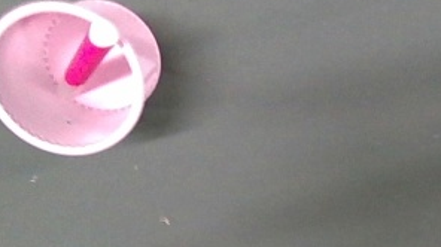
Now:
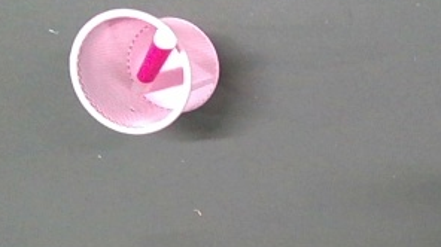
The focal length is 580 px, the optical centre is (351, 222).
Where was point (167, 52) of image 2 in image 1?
[107, 49]
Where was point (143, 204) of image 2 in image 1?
[99, 223]
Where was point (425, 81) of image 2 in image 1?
[398, 31]
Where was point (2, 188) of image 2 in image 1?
out of view
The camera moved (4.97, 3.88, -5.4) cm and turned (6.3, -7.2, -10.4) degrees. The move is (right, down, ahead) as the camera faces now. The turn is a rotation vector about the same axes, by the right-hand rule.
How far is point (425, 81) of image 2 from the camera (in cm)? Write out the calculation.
Match in image 1: (398, 31)
Lens distortion: small
Without the rotation = (398, 31) rotated by (-6.3, 7.2, 10.4) degrees = (498, 114)
Shift in x = 498 - 425 = 73 px
Pixels from centre = 498 - 351 = 147 px
Depth = (focal length * move right - pixels from centre * move ahead) / shift = (580 * 4.97 - 147 * (-5.4)) / 73 = (2882.6 - (-793.8)) / 73 = 3676.4 / 73 = 50.4 cm
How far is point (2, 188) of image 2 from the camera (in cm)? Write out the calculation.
Match in image 1: out of view, so can't triangulate
Depth ~ 55.5 cm
